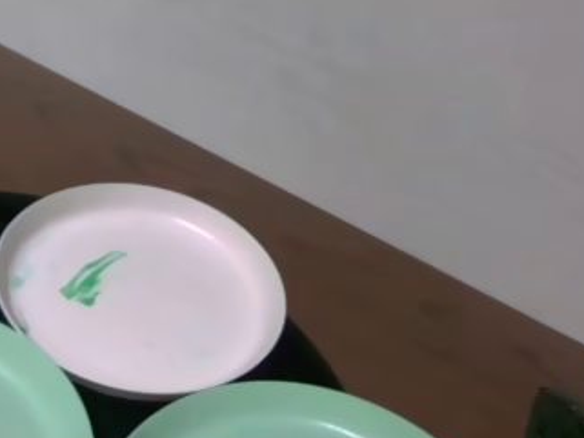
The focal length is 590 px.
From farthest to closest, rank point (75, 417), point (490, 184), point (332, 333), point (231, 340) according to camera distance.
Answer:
1. point (490, 184)
2. point (332, 333)
3. point (231, 340)
4. point (75, 417)

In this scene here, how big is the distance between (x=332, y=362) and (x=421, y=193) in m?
0.246

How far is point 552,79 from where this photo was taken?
1.774 feet

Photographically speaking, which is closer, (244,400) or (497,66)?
(244,400)

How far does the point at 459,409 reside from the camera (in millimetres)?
428

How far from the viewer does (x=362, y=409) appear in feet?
1.072

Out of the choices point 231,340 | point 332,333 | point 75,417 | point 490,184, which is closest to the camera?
point 75,417

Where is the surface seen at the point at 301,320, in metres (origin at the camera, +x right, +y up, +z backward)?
(0.006, -0.077, -0.449)

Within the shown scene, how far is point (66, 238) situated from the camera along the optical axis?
1.245 ft

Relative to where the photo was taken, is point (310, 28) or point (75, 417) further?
point (310, 28)

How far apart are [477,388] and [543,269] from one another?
17.9 cm

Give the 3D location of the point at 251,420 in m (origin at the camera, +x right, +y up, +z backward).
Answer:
(-0.022, -0.107, -0.312)

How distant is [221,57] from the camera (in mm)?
631

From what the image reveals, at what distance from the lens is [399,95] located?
1.917ft

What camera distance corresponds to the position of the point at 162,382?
0.321 meters

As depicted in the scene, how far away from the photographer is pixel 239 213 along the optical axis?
0.564 m

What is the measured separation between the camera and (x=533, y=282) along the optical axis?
59.5 centimetres

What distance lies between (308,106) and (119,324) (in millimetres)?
347

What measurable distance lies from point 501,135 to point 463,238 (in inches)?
4.19

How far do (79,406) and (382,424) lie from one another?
161mm

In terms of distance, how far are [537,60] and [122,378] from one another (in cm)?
44.1

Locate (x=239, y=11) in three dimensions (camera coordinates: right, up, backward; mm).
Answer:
(-56, 214, -611)
